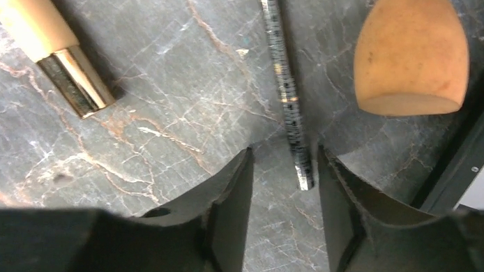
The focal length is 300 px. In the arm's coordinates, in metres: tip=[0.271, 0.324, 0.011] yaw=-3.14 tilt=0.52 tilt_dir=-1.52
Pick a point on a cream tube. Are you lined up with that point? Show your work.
Cream tube: pixel (25, 11)
Where the gripper would land: (284, 151)
Offset right in the image ≈ -0.100 m
Offset up in the image ≈ 0.067 m
Image right, in the arm's axes = (cos(yaw), sin(yaw)) = (cos(-3.14), sin(-3.14)) = (-1.000, -0.002)
Image up, in the arm's axes = (-sin(yaw), cos(yaw)) = (0.002, -1.000)
Move = offset right · image right + offset up · image up = -0.100 · (-1.000, -0.002) + 0.067 · (0.002, -1.000) = (0.100, -0.067) m
Goal = tip + move = (0.271, 0.324) + (0.100, -0.067) = (0.371, 0.257) m
Distance to move = √(0.100² + (-0.067)²) = 0.120 m
Lined up (within 0.02 m)? 0.120 ≥ 0.02, so no
